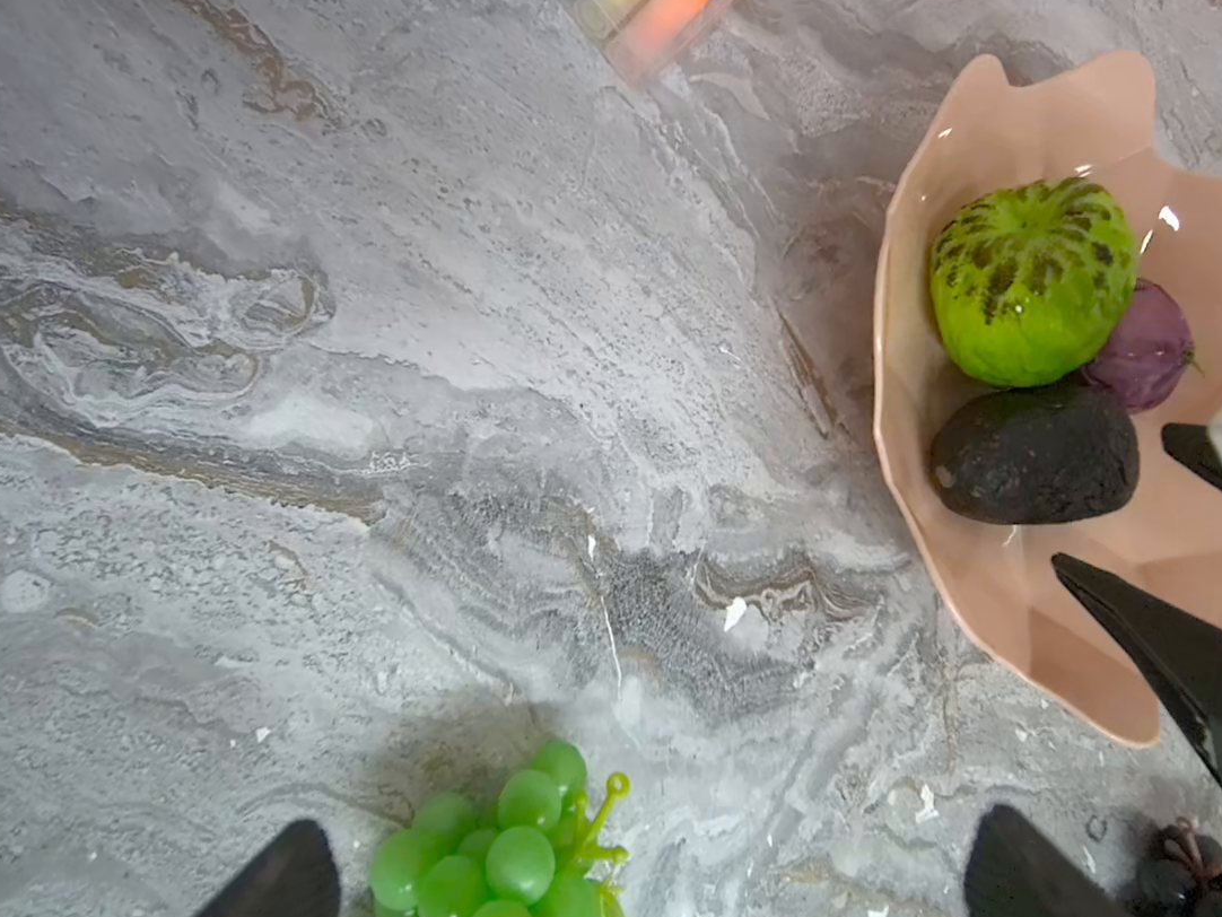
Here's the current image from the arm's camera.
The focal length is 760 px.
Pushing the bowl at (x=1074, y=125) from its left side in the image, would it travel toward the edge or the middle of the photo?
Answer:
The edge.
Would a small pan to the right move the rough dark avocado closer to the edge of the picture?
Answer:
No.
